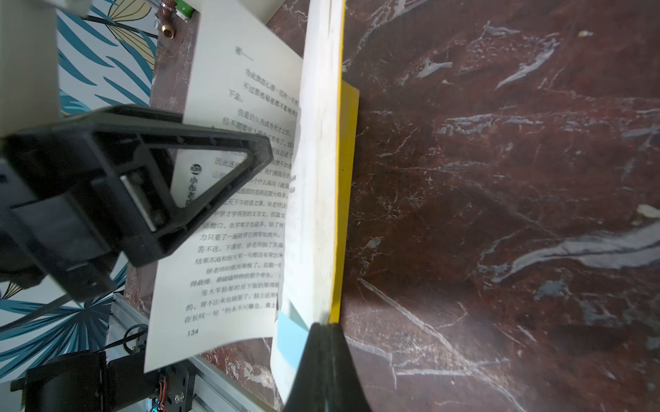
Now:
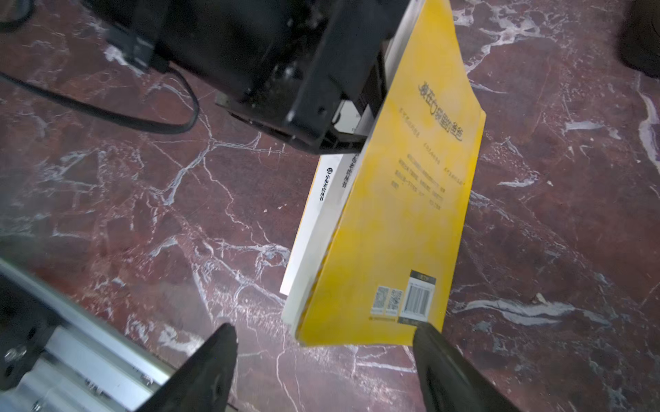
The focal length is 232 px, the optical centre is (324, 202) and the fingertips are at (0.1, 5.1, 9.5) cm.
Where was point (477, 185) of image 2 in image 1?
[467, 106]
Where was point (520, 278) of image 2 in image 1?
[591, 196]
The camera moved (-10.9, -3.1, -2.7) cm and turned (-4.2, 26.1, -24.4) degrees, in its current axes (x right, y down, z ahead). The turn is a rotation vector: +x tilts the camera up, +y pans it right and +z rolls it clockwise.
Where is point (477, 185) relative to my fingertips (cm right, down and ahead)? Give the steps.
In image 1: (467, 106)
Lens distortion: small
With the camera's turn undone = (467, 106) rotated by (4.2, -26.1, 24.4) degrees = (375, 142)
Disparity in x = 375 - 477 = -102 px
Pixels from centre = 375 - 324 = 51 px
Depth = (focal length · move right - pixels from centre · move ahead) / disparity = (232 · (-10.9) - 51 · (-2.7)) / (-102) = (-2528.8 - (-137.7)) / (-102) = -2391.1 / (-102) = 23.4 cm
Right of the camera = (x - centre x) · depth / focal length = (477 - 324) · 23.4 / 232 = 15.4 cm
Down from the camera = (y - centre y) · depth / focal length = (185 - 202) · 23.4 / 232 = -1.7 cm
Offset = (right, down, depth) - fingertips = (15.4, -1.7, 23.4) - (0.1, 5.1, 9.5) = (15.3, -6.8, 13.9) cm
If I closed now, would that point be between the fingertips? no
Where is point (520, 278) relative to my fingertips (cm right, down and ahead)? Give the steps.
In image 1: (591, 196)
Lens distortion: small
With the camera's turn undone = (591, 196) rotated by (4.2, -26.1, 24.4) degrees = (412, 244)
Disparity in x = 412 - 520 = -108 px
Pixels from centre = 412 - 324 = 88 px
Depth = (focal length · move right - pixels from centre · move ahead) / disparity = (232 · (-10.9) - 88 · (-2.7)) / (-108) = (-2528.8 - (-237.6)) / (-108) = -2291.2 / (-108) = 21.2 cm
Right of the camera ≈ 18.0 cm
Down from the camera ≈ 6.6 cm
Offset = (right, down, depth) - fingertips = (18.0, 6.6, 21.2) - (0.1, 5.1, 9.5) = (17.9, 1.5, 11.7) cm
If I closed now, would that point be between the fingertips? no
